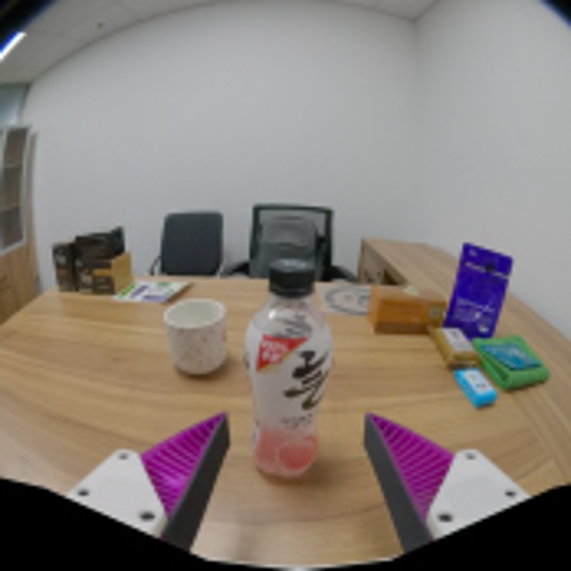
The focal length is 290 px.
1. Between point (155, 211) and point (169, 507), what's closest to the camera? Answer in a sentence.
Point (169, 507) is the nearer one.
2. I'd like to know the distance between point (434, 93) and point (169, 507). Round it. Tell me briefly.
roughly 2.1 m
3. distance point (254, 169) and point (155, 211)
Round it. Tell me briefly.
Roughly 0.7 m in a straight line.
4. Report the point-to-point distance between point (103, 349) and point (365, 83). Round it. Tell me briefly.
~2.0 m
5. Find the depth of point (434, 93). Round it. Tell me briefly.
Looks like 1.3 m.
6. Give me the range from the camera to point (211, 254). Round it. Tell me briefly.
1.6 m or so.
